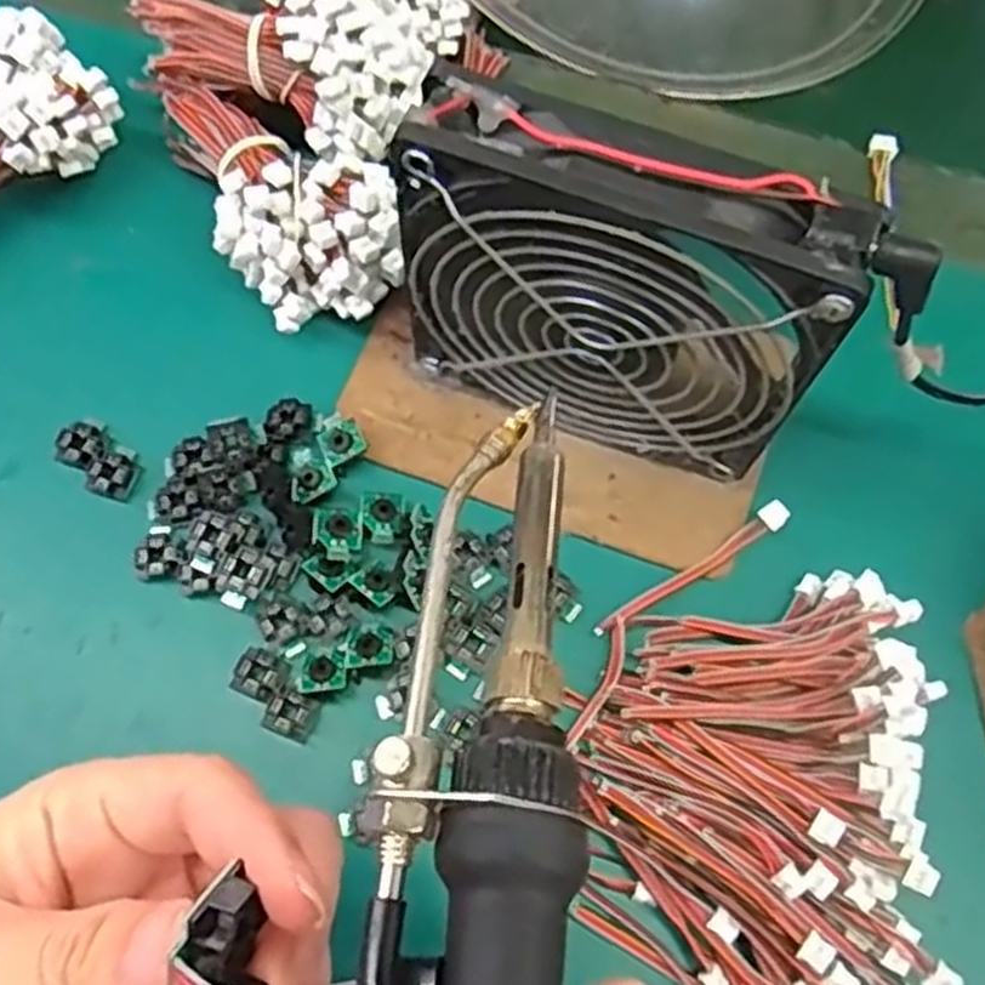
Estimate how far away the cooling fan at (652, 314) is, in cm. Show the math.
Opposite edges: (388, 157), (860, 314)
Actual size ≈ 14.5 cm
Apparent size = sqrt((860 - 388)^2 + (314 - 157)^2) = 497 px
Focal length ≈ 960 px
Depth = focal length * actual size / apparent size = 960 * 14.5 / 497 = 28.0 cm
